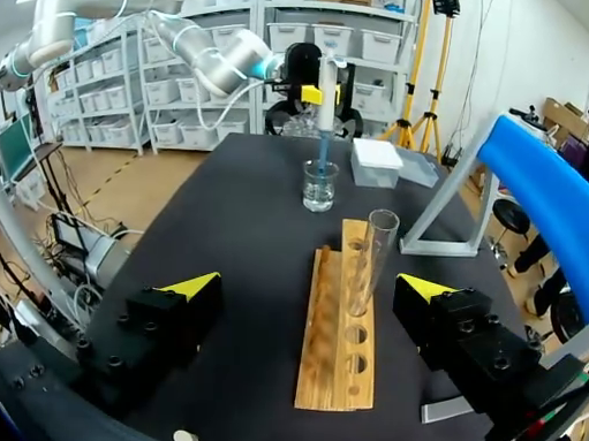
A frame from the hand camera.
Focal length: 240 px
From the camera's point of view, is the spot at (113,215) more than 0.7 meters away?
Yes.
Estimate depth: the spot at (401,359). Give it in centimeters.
25.3 centimeters.
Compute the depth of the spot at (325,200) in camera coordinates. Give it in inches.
18.1 inches.
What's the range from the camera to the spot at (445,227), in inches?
17.1 inches.
